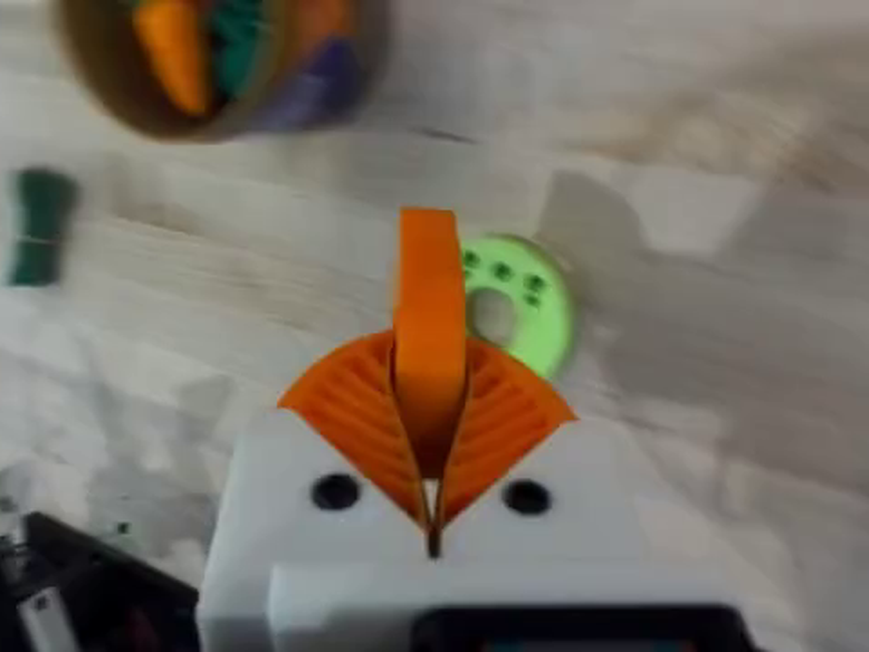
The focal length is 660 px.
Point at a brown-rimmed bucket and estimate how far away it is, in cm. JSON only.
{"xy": [218, 62], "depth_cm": 33.5}
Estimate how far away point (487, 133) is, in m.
0.36
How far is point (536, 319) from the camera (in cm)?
35.3
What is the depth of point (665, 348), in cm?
34.9
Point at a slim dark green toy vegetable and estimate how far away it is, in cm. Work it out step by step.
Position in the image: (37, 225)
Edge pixels: (37, 287), (48, 168)
Span in the image = sqrt((48 - 37)^2 + (287 - 168)^2) = 120 px
True span ≈ 9.4 cm
Distance = focal length * true span / span in the image = 660 * 9.4 / 120 = 51.7 cm
